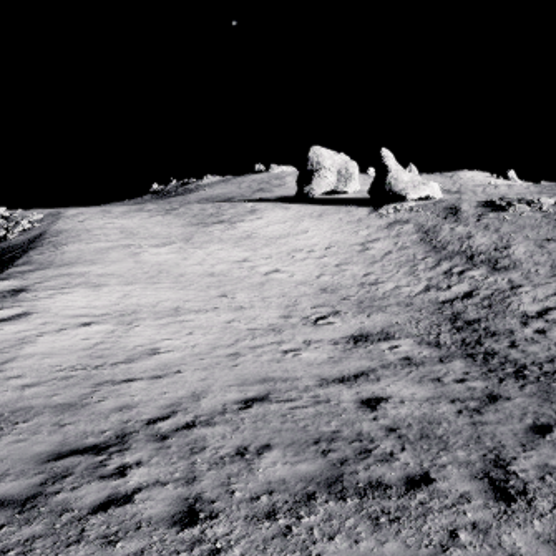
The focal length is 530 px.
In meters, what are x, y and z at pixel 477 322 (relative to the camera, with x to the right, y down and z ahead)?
(8.26, 1.79, 23.42)

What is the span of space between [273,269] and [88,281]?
478 inches

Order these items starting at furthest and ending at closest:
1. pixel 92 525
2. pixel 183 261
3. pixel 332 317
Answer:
pixel 183 261 → pixel 332 317 → pixel 92 525

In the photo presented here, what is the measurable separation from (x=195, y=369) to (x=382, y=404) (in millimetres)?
4945

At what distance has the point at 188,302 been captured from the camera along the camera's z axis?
24258 mm

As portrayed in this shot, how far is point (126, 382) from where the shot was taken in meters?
12.6

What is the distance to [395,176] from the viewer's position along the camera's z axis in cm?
5370

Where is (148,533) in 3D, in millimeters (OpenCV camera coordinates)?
(-1478, 2835, 6130)

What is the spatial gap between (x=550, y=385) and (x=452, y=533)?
8.89 m

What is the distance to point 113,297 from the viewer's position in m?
23.4

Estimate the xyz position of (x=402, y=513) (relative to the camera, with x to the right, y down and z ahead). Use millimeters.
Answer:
(1458, 2806, 6842)

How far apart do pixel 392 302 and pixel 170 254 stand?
15376 millimetres

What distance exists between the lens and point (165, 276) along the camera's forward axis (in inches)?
1169

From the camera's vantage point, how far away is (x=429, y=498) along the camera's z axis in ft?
23.9

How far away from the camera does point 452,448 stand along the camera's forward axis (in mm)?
9227

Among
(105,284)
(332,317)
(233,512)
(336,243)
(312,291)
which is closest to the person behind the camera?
(233,512)

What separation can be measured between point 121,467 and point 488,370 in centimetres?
1105

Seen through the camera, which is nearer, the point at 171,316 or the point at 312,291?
the point at 171,316

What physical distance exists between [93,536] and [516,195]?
183ft

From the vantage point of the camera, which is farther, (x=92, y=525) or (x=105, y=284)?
(x=105, y=284)

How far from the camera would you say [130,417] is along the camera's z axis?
10.2m

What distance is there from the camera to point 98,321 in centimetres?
1915

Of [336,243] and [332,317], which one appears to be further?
[336,243]
